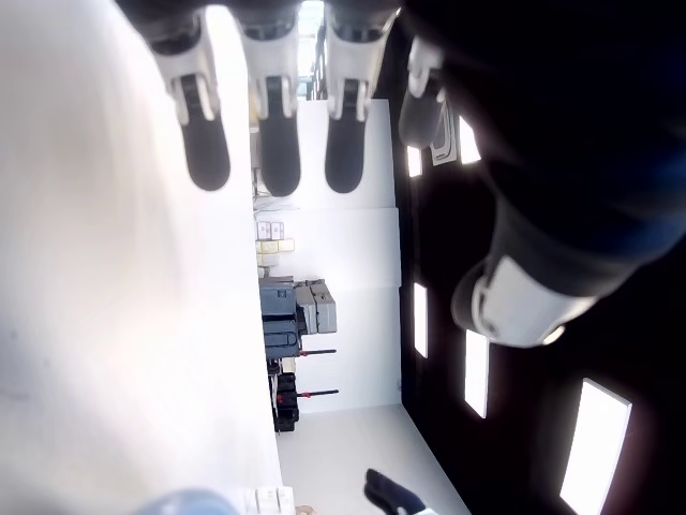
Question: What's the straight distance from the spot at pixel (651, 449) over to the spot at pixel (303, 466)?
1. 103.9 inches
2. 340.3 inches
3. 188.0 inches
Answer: 1. 103.9 inches

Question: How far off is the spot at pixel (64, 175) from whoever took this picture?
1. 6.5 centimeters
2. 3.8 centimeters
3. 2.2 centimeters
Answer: 1. 6.5 centimeters

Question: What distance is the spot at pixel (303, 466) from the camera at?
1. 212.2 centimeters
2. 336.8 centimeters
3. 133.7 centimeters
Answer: 2. 336.8 centimeters

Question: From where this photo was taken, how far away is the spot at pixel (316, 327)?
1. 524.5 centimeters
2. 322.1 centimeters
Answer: 2. 322.1 centimeters

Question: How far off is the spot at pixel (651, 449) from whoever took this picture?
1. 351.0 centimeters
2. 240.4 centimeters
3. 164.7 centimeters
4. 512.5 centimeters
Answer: 3. 164.7 centimeters

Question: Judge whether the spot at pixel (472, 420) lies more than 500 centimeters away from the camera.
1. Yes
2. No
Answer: 2. No

